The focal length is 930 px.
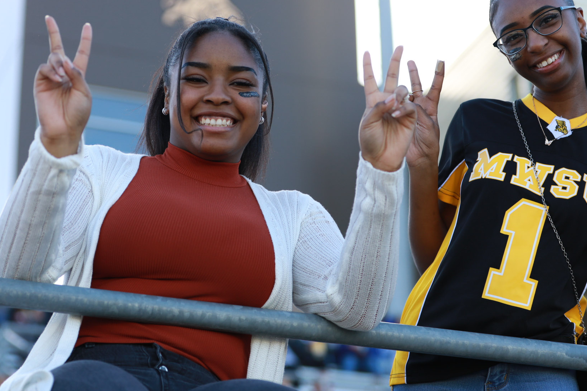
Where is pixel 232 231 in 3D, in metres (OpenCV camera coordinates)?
(-0.14, 0.08, 2.15)

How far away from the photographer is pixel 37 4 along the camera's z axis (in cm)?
1012

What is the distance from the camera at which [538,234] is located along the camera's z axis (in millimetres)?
2349

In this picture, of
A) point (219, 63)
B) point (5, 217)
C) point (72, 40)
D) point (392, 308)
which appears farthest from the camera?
point (392, 308)

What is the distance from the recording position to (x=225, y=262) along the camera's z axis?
2.09 metres

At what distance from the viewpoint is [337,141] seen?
448 inches

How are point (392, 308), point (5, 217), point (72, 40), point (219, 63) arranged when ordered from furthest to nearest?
1. point (392, 308)
2. point (72, 40)
3. point (219, 63)
4. point (5, 217)

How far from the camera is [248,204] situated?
7.60 ft

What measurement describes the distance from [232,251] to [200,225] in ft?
0.31

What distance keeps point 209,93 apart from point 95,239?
0.49m

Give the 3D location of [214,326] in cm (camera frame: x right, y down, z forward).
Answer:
(-16, 26, 185)

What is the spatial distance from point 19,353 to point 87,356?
8600 millimetres

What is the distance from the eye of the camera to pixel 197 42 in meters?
2.35

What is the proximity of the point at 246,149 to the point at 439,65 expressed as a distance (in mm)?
591

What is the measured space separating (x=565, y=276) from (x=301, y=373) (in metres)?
7.70

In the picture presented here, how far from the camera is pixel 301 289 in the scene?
89.0 inches

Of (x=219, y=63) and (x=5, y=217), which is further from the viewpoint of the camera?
(x=219, y=63)

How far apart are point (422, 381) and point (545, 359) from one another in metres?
0.35

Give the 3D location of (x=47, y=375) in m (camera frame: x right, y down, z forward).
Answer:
(-0.44, 0.32, 1.68)

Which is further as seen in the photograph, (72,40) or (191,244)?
(72,40)

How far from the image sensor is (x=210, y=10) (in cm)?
1063

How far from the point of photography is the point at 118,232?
205 cm

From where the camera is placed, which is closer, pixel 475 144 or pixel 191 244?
pixel 191 244
